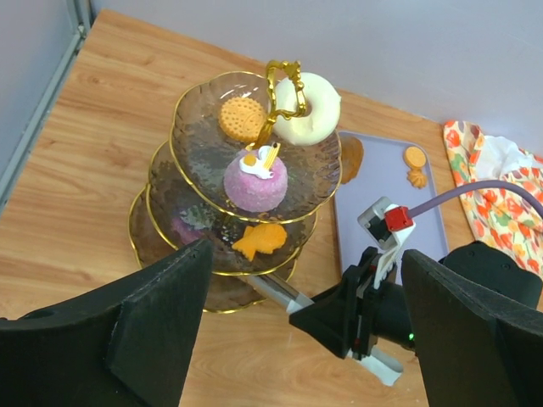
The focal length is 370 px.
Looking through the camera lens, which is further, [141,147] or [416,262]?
[141,147]

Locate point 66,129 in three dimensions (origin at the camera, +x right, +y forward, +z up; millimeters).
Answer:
(-287, 544, 105)

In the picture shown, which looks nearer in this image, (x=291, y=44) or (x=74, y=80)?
(x=74, y=80)

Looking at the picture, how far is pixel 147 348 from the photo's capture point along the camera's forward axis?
0.094m

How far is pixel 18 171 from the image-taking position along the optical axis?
540mm

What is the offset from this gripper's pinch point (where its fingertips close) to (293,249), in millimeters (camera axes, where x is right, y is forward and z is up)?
(11, 268, -32)

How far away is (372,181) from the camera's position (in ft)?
2.160

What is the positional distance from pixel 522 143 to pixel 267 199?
30.63 inches

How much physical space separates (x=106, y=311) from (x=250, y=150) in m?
0.259

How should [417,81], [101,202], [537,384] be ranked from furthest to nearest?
[417,81] → [101,202] → [537,384]

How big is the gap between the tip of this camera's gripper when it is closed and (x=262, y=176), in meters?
0.162

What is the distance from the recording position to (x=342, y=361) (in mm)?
517

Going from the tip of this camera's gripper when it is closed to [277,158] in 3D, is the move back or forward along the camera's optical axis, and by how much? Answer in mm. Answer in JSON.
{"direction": "forward", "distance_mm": 165}

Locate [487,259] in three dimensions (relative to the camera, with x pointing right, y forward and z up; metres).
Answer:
(0.168, 0.269, -0.044)

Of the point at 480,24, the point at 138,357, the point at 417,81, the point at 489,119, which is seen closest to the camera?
the point at 138,357

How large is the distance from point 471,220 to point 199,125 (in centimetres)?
58.4

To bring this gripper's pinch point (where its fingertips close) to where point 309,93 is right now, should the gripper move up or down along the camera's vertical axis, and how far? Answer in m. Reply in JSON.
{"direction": "up", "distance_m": 0.122}

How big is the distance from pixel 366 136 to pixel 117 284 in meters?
0.652

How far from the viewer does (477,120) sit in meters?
0.757

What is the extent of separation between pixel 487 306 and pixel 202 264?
0.096 m

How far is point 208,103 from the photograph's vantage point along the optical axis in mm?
338

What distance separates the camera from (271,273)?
43.3cm

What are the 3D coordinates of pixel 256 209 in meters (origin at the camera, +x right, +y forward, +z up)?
(-0.012, 0.317, -0.006)

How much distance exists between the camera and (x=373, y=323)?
340 millimetres

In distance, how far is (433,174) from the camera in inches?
28.14

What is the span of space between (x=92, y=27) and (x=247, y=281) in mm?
498
